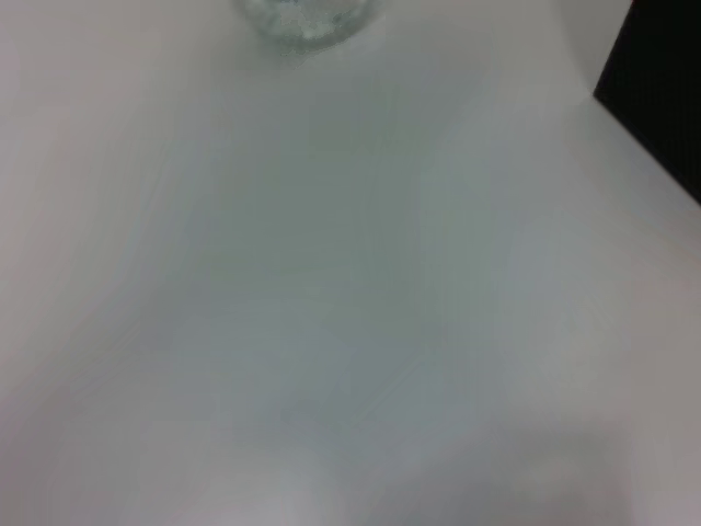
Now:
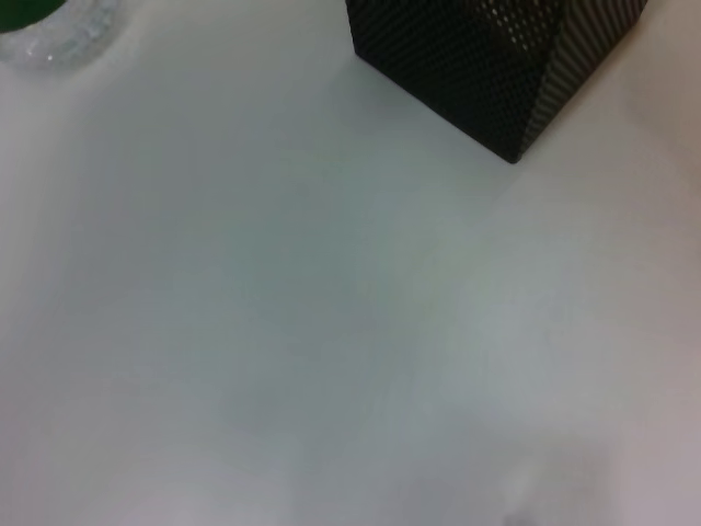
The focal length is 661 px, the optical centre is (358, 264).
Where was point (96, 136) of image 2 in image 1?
[321, 117]
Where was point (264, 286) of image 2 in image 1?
[458, 299]
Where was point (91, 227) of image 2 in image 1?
[300, 201]
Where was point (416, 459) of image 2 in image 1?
[588, 511]
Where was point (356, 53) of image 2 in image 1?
[594, 94]
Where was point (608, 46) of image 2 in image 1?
out of view
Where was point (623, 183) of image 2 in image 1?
out of view
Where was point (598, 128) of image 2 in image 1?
out of view
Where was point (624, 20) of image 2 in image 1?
out of view
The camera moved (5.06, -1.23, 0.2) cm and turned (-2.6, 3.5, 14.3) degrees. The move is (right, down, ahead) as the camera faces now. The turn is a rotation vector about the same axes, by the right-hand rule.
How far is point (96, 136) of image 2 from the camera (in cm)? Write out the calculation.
Same point in image 1: (321, 117)
Lens distortion: small
Without the rotation = (321, 117) rotated by (2.6, -3.5, -14.3) degrees = (240, 103)
Disparity in x = 240 - 96 = 144 px
Pixels from centre = 240 - 358 = -118 px
Depth = (focal length * move right - pixels from centre * move ahead) / disparity = (661 * 5.06 - (-118) * 0.2) / 144 = (3344.66 - (-23.6)) / 144 = 3368.26 / 144 = 23.4 cm
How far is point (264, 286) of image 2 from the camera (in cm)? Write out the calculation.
Same point in image 1: (458, 299)
Lens distortion: small
Without the rotation = (458, 299) rotated by (2.6, -3.5, -14.3) degrees = (419, 249)
Disparity in x = 419 - 264 = 155 px
Pixels from centre = 419 - 358 = 61 px
Depth = (focal length * move right - pixels from centre * move ahead) / disparity = (661 * 5.06 - 61 * 0.2) / 155 = (3344.66 - 12.2) / 155 = 3332.46 / 155 = 21.5 cm
